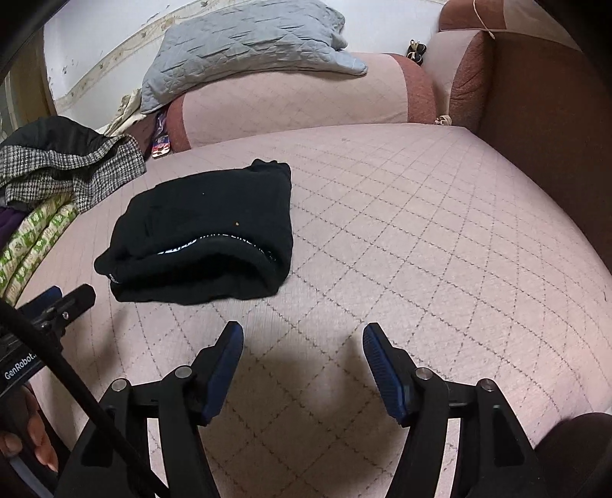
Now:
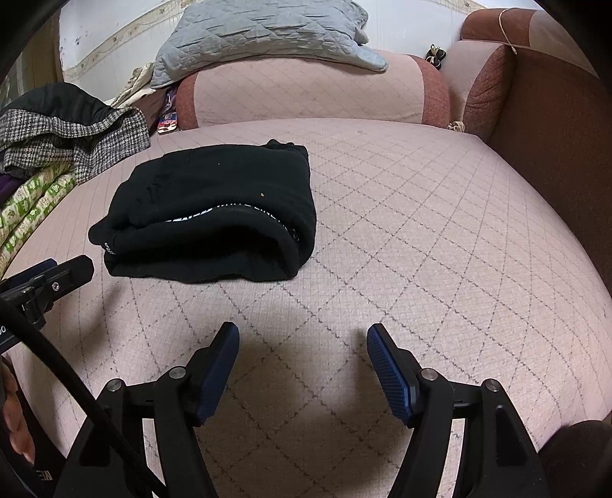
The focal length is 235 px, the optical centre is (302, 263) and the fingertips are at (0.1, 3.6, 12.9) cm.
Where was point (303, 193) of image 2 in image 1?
[276, 216]
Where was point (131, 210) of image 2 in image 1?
[129, 243]
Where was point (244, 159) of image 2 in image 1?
[225, 187]
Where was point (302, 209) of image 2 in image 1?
[275, 232]
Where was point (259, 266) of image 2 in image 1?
[244, 285]
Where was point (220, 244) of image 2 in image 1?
[208, 269]
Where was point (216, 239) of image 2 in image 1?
[203, 265]
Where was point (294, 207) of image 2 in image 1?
[266, 231]
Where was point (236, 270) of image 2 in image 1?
[225, 291]
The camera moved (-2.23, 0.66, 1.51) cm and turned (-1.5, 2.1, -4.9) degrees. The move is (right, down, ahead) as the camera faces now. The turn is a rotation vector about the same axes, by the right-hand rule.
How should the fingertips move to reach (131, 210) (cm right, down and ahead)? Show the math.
In image 1: (129, 243)
Lens distortion: too large to triangulate
Estimated depth ≈ 14.5 cm
Right of the camera ≈ -13.4 cm
Down from the camera ≈ -4.1 cm
Offset = (right, down, depth) − fingertips = (-13.4, -4.1, 14.5) − (0.1, 3.6, 12.9) = (-13.5, -7.7, 1.6) cm
Is that point where the fingertips would close? no
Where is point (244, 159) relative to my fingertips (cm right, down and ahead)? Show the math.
In image 1: (225, 187)
Lens distortion: small
With the camera's turn undone = (225, 187) rotated by (1.5, -2.1, 4.9) degrees = (222, 172)
Parallax in x = 222 − 244 = -22 px
Pixels from centre = 222 − 302 = -80 px
Depth = (focal length × move right − pixels from centre × move ahead) ÷ parallax = (235 × (-2.23) − (-80) × 1.51) ÷ (-22) = (-524.05 − (-120.8)) ÷ (-22) = -403.25 ÷ (-22) = 18.3 cm
Right of the camera ≈ -5.0 cm
Down from the camera ≈ -8.9 cm
Offset = (right, down, depth) − fingertips = (-5.0, -8.9, 18.3) − (0.1, 3.6, 12.9) = (-5.1, -12.5, 5.4) cm
Is that point where the fingertips would close? no
